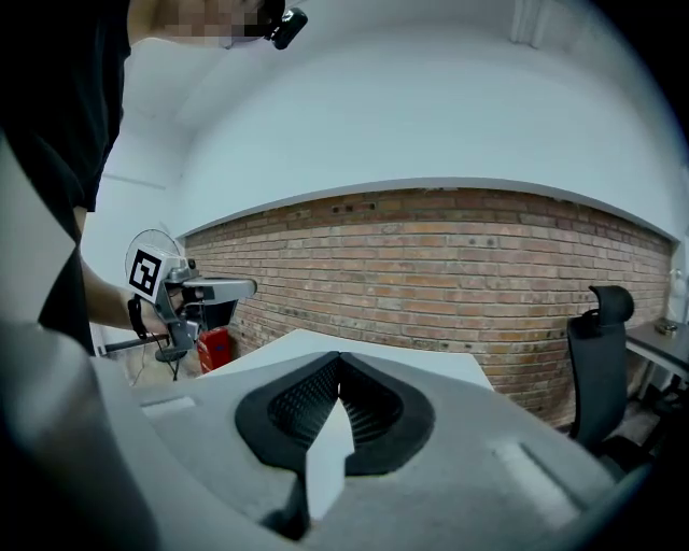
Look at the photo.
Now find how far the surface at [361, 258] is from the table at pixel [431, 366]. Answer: About 54.9 centimeters, straight-line.
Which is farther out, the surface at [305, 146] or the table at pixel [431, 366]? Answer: The surface at [305, 146].
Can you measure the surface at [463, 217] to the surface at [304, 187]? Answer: I get 75.9 centimeters.
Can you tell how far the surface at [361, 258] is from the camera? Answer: I'd say 78.1 centimeters.
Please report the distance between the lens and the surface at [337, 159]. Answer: It's roughly 68.1 centimeters from the lens.
